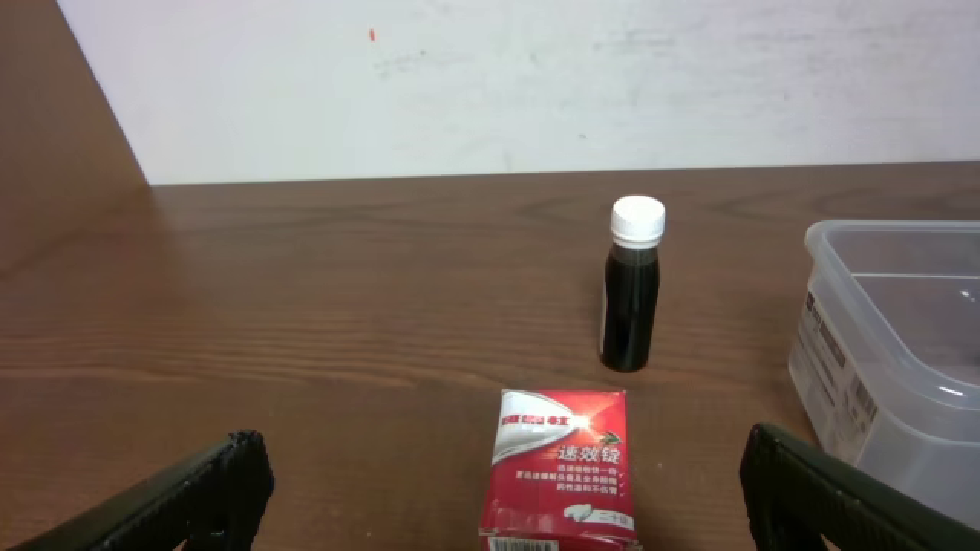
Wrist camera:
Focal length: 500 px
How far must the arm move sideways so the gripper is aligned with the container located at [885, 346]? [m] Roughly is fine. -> 0.16m to the right to line up with the container located at [885, 346].
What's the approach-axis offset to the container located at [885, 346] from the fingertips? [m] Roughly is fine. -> 0.10m more.
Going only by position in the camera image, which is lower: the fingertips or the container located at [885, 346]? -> In the camera image, the fingertips appear lower than the container located at [885, 346].
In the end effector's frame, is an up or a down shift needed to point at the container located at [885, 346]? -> To aim directly at the container located at [885, 346], the end effector must shift, in its own frame, down.
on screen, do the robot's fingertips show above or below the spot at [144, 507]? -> The robot's fingertips appear above the spot at [144, 507] in the picture.
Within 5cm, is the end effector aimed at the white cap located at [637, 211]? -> no
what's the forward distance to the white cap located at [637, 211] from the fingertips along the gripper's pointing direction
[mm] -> Close to 197mm.
